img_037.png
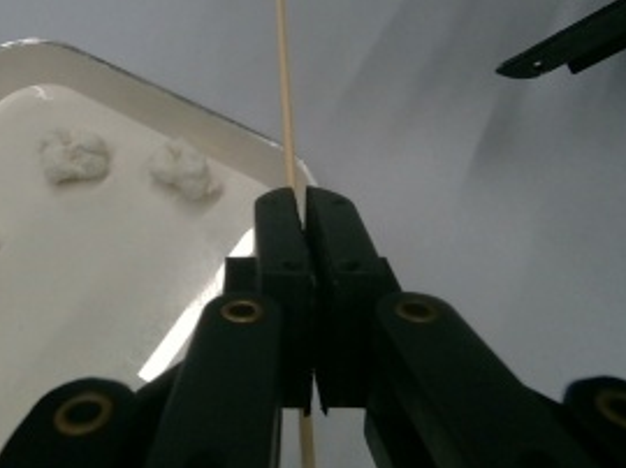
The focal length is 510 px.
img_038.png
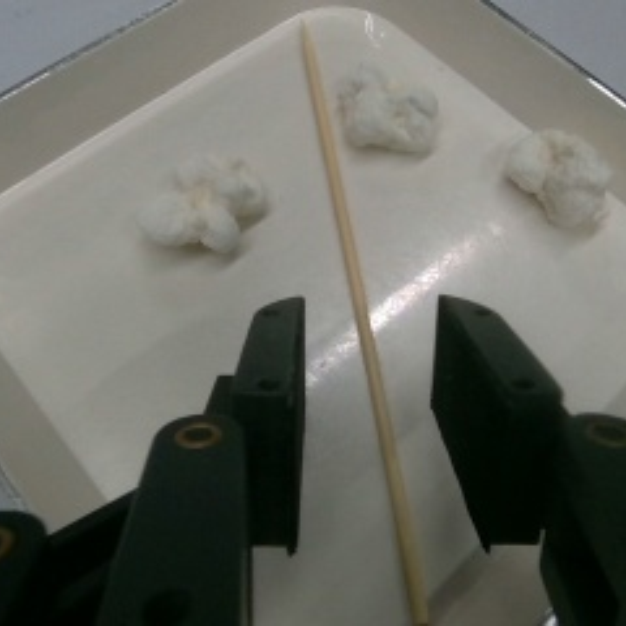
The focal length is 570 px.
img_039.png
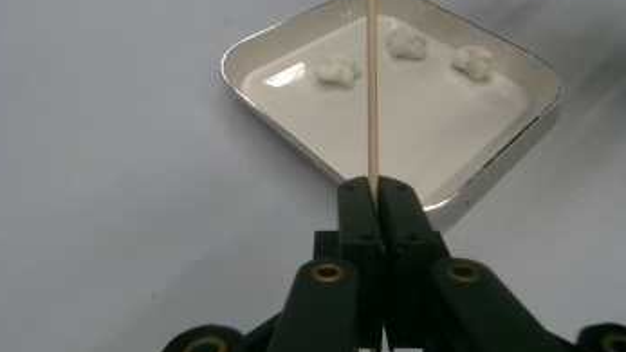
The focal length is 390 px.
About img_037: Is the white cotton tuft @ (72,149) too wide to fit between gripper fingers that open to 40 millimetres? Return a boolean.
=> false
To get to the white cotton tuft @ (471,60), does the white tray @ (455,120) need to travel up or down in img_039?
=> up
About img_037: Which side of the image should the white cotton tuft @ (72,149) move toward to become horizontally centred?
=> right
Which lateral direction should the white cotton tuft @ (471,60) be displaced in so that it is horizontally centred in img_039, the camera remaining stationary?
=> left
